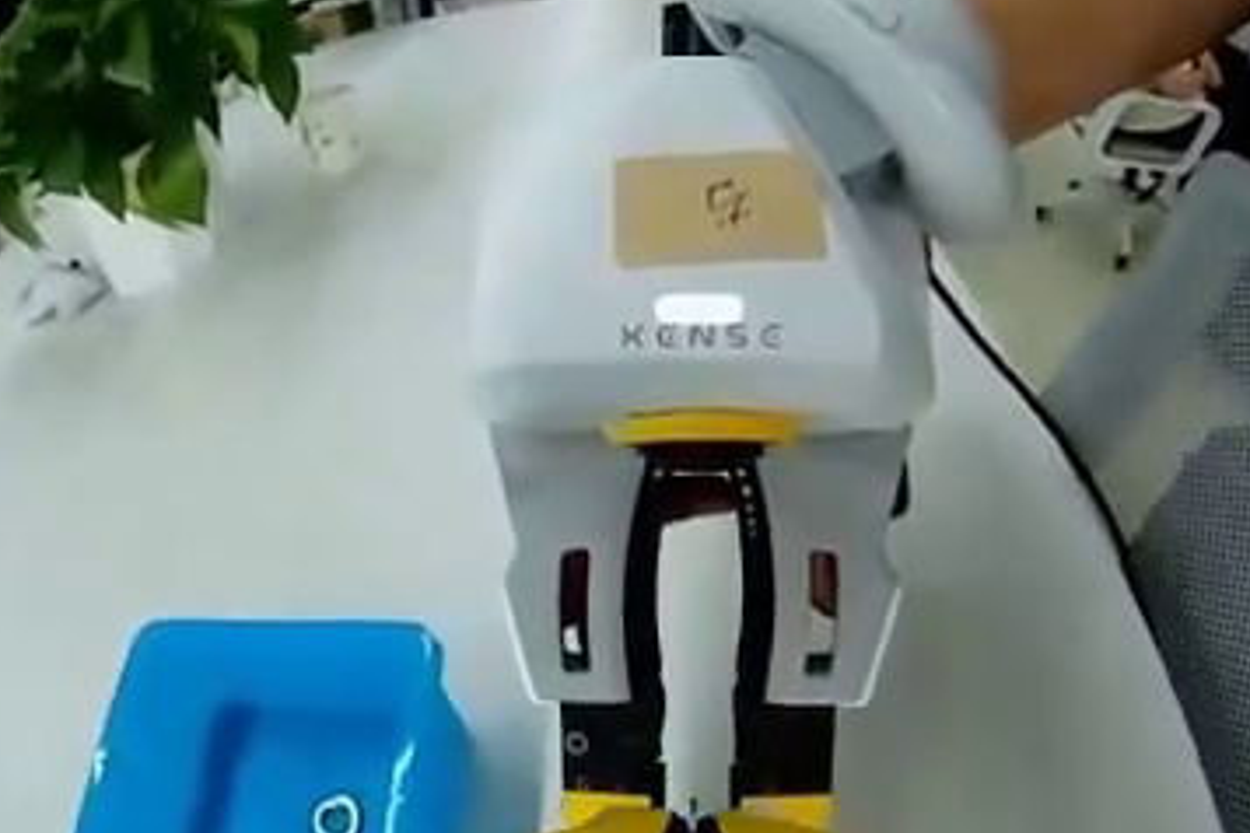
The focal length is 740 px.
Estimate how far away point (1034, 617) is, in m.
0.26
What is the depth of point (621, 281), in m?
0.08
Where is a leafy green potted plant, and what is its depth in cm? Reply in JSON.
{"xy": [148, 36], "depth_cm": 30.6}
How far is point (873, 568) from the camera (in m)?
0.15
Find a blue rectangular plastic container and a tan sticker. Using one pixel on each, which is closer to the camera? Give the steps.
Blue rectangular plastic container: at (278, 789), depth: about 21.7 cm
Tan sticker: at (691, 211), depth: about 8.3 cm
Comparison: 8.3 < 21.7
Closer to the camera: tan sticker
